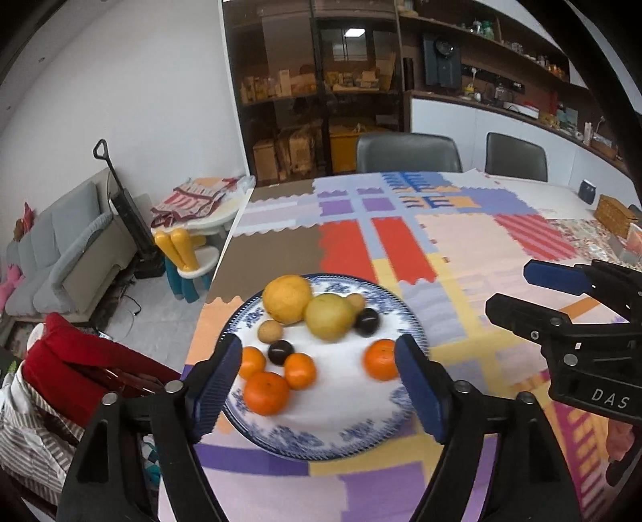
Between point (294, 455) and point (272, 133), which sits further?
point (272, 133)

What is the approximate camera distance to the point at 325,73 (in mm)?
953

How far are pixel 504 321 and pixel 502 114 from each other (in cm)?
147.2

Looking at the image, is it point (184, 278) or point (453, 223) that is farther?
point (184, 278)

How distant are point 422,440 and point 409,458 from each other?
0.065 ft

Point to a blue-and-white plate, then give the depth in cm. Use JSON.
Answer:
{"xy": [304, 441], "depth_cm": 16.4}

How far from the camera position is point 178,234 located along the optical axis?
99.7 cm

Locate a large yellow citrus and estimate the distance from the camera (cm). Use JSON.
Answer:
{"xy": [287, 299], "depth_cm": 24.1}

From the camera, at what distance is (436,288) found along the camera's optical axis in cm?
28.9

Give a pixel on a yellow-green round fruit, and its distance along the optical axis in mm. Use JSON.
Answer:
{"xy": [329, 317], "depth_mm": 225}

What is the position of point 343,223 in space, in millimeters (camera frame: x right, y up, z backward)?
(45, 88, -430)

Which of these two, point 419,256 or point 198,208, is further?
point 198,208

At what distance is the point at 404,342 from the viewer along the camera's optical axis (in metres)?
0.102

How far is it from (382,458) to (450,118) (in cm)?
131.8

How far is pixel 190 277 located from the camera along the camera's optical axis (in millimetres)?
1162

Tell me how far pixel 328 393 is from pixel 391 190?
0.468 m

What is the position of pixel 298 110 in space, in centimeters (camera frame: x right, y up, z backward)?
(-10.4, 84.6, -108.3)

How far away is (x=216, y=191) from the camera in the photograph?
1.229 metres

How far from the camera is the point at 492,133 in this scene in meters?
0.691

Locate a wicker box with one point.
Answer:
(616, 212)

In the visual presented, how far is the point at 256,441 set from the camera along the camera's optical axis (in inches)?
6.38
